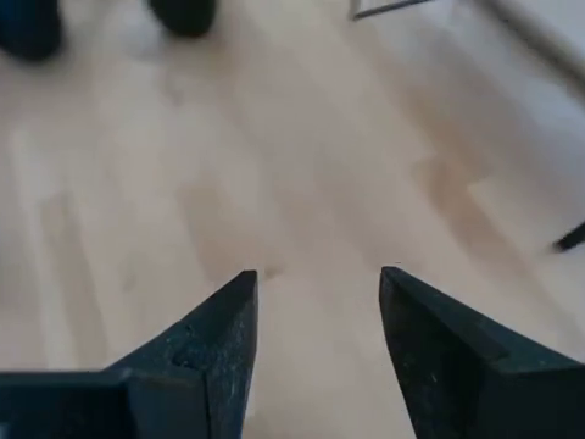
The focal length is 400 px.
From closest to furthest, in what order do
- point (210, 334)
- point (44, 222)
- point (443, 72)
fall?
point (210, 334) < point (44, 222) < point (443, 72)

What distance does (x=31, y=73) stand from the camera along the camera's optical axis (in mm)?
474

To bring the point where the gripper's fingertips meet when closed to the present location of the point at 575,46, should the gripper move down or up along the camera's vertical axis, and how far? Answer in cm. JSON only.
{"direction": "up", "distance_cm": 15.4}

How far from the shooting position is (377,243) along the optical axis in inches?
14.99

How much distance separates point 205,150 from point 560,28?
0.337 metres

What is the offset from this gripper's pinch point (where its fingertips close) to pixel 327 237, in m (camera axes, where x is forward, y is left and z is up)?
(0.273, -0.025, 0.002)

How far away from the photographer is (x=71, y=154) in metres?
0.416

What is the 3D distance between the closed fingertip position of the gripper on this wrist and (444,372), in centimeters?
4.2

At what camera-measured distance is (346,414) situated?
30.4 centimetres

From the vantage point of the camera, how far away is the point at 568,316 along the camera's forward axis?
35.4cm

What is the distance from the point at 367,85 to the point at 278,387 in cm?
36.3

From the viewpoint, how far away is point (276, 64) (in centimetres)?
50.3

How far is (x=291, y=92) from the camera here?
0.479 metres

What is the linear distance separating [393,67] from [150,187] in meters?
0.338

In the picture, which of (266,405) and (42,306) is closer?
(266,405)

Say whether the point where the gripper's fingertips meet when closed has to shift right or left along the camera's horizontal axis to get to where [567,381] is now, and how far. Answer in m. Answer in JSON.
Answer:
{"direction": "right", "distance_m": 0.024}

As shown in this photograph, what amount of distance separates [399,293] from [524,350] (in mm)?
31

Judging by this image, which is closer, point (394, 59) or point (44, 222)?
point (44, 222)

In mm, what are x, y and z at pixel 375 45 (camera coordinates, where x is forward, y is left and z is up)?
(531, -112, 233)

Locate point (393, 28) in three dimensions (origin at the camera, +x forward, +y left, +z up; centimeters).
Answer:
(55.2, -14.0, 26.6)

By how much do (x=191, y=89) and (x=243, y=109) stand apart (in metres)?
0.070

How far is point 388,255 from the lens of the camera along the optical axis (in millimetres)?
375

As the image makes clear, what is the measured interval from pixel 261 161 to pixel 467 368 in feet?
1.223

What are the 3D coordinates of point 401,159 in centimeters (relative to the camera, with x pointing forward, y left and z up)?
(43.5, -11.9, 6.6)

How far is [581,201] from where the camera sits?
41.8 centimetres

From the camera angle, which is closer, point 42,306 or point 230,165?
point 42,306

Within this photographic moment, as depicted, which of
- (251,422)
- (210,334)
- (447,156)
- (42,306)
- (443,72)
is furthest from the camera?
(443,72)
